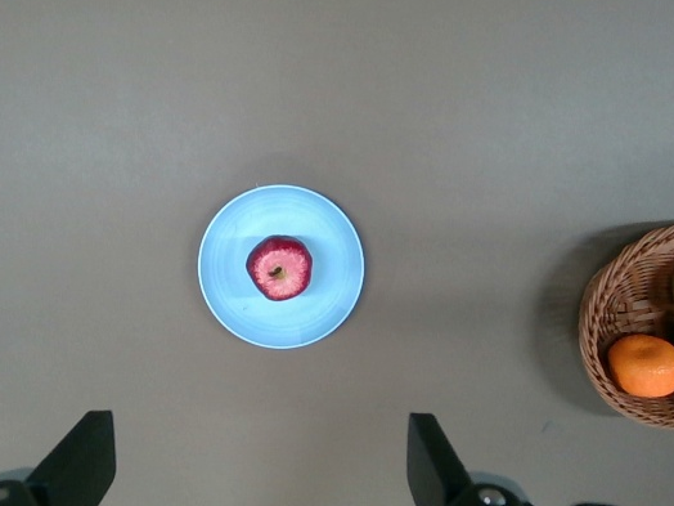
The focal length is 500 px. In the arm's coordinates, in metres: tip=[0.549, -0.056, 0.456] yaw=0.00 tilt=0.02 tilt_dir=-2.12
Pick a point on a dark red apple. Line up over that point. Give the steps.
Dark red apple: pixel (278, 264)
Spot straight below the gripper: (286, 276)
Error right in the picture ≈ -0.008 m
Error up in the picture ≈ 0.013 m
Picture right, in the arm's axes = (cos(yaw), sin(yaw)) = (cos(0.00), sin(0.00)) = (1.000, 0.000)
Picture up, in the arm's axes = (-sin(yaw), cos(yaw)) = (0.000, 1.000)
Move = error right × picture right + error up × picture up = -0.008 × (1.000, 0.000) + 0.013 × (0.000, 1.000) = (-0.008, 0.013) m
New position = tip + move = (0.549, -0.056) + (-0.008, 0.013) = (0.541, -0.043) m
Distance to move = √((-0.008)² + 0.013²) = 0.015 m
Lined up already (within 0.02 m)? 0.015 < 0.02, so yes
